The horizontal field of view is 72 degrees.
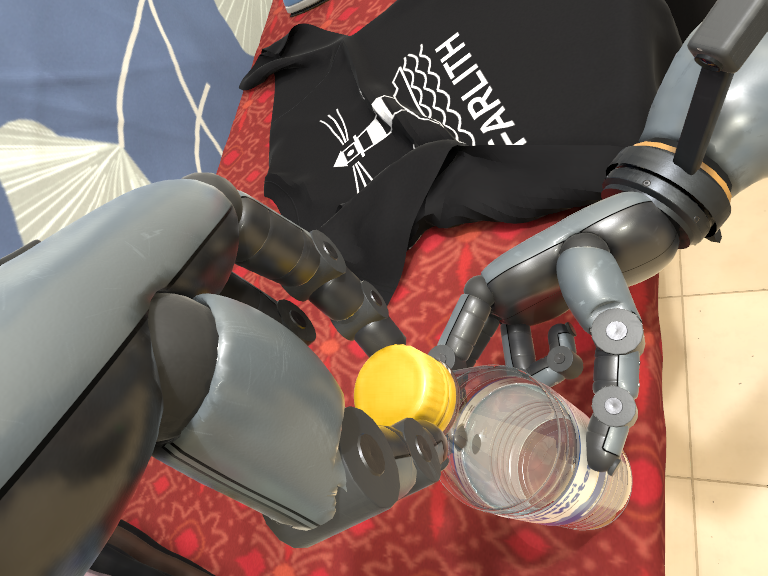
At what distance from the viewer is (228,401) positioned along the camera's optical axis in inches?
3.29

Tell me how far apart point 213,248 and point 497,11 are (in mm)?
544

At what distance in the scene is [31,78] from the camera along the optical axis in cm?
63.1

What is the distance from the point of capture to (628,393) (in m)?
0.24

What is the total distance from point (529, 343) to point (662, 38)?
0.34 m

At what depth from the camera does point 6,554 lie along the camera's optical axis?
0.05 m

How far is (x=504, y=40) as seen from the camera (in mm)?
524

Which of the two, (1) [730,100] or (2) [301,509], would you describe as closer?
(2) [301,509]

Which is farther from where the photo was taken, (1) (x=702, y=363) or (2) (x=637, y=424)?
(1) (x=702, y=363)

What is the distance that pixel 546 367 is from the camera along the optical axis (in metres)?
0.30

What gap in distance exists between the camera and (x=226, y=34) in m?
0.89

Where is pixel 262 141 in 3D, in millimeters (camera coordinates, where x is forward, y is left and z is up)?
(730, 169, 203)

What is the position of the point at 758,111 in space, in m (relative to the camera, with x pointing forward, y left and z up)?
(0.252, -0.179, 0.084)

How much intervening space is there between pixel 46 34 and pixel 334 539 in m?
0.68

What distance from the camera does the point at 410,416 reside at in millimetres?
165

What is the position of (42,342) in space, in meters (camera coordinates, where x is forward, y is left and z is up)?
(0.063, 0.041, -0.007)

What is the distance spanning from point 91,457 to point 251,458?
0.03 meters

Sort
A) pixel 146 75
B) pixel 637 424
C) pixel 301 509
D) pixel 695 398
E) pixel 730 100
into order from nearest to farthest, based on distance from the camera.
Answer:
1. pixel 301 509
2. pixel 730 100
3. pixel 637 424
4. pixel 146 75
5. pixel 695 398

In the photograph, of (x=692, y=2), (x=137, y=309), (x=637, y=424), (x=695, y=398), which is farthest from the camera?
(x=695, y=398)

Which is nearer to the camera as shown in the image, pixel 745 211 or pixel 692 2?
pixel 692 2

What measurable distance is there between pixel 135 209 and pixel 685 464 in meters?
1.07

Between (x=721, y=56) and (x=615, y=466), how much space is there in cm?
17.4

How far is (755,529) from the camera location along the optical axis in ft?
2.78
